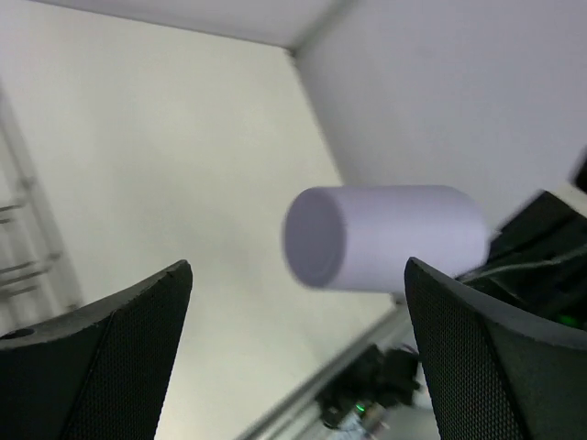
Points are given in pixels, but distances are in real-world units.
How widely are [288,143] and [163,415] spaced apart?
1.850ft

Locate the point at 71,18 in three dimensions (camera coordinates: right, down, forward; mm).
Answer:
(-350, -312, 547)

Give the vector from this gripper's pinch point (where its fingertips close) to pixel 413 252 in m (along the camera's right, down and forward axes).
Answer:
(0.070, 0.000, 0.066)

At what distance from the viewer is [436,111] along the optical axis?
0.764 meters

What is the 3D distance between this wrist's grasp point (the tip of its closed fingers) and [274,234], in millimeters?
538

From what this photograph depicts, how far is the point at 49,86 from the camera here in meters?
0.494

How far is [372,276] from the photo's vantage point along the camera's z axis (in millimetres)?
208

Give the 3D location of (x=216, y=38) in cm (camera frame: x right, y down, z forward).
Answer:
(-17.2, -38.5, 75.1)

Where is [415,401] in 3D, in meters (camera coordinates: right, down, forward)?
(0.187, 0.287, 0.569)

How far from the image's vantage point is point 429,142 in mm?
790

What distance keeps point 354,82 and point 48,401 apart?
89.9 centimetres

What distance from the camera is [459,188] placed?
77.3cm

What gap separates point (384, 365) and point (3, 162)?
617 millimetres

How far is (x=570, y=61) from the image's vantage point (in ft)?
1.988

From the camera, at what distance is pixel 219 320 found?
55.4 centimetres

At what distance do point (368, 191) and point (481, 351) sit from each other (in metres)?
0.149

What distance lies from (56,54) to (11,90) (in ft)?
0.301

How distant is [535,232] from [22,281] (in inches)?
20.29

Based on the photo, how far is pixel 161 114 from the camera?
0.602 metres

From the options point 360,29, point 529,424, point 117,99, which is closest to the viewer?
point 529,424

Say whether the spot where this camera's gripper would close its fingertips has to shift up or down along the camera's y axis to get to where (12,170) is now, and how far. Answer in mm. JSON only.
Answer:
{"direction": "up", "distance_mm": 80}

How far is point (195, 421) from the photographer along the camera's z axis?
48.2 cm

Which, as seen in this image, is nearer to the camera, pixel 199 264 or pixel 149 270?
pixel 149 270

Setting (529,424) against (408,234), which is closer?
(529,424)

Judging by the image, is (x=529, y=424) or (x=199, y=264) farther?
(x=199, y=264)

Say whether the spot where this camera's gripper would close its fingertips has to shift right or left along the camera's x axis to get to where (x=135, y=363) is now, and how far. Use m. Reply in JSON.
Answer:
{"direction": "left", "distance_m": 0.045}

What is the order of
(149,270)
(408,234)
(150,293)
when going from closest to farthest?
(150,293) < (408,234) < (149,270)
